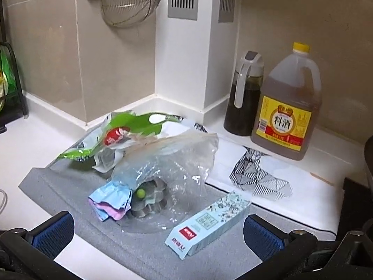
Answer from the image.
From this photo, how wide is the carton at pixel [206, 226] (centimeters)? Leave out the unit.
4.6
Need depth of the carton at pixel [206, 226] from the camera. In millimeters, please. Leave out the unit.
350
